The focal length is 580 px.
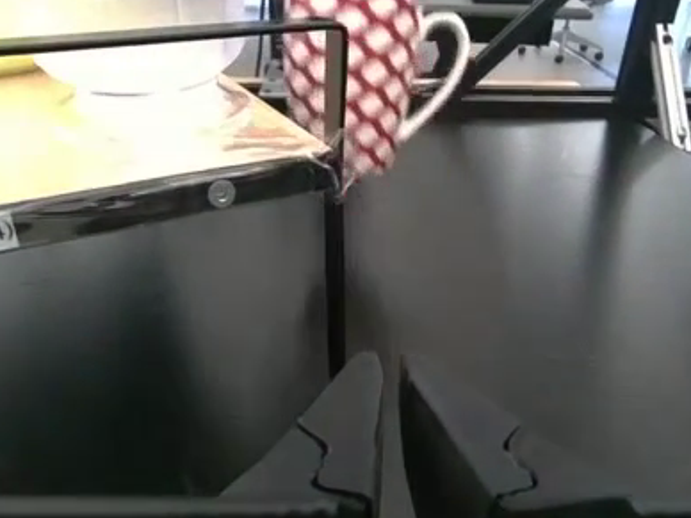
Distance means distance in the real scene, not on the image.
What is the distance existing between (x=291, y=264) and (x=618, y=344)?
0.203 metres

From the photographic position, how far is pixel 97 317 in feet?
1.085

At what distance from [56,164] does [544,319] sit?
0.272 m

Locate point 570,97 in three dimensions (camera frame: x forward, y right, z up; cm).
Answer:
(70.0, 27.0, 19.4)

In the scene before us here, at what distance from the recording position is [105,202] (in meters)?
0.137

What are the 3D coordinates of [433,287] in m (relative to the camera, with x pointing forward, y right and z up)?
(0.363, 0.055, -0.018)

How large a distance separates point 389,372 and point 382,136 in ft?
0.456

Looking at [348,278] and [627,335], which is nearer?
[627,335]

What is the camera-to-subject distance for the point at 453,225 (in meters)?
0.436

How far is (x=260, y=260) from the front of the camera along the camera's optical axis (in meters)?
0.386

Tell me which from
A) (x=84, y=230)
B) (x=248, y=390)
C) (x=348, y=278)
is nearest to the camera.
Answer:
(x=84, y=230)

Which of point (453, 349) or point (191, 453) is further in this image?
point (453, 349)

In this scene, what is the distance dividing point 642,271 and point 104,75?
34.6 centimetres

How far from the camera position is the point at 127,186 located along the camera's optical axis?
14.0 centimetres

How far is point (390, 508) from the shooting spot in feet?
0.726

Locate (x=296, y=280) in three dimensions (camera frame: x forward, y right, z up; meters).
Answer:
(0.367, -0.031, -0.014)

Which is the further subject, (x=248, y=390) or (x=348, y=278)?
(x=348, y=278)

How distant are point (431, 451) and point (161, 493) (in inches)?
7.20

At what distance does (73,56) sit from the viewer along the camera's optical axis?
0.155 m

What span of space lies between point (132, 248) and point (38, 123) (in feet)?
0.775

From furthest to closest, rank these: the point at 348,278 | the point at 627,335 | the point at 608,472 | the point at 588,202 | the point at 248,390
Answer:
the point at 588,202, the point at 348,278, the point at 627,335, the point at 248,390, the point at 608,472

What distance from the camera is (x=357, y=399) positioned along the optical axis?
0.082 meters

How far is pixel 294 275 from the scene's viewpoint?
37.3 cm
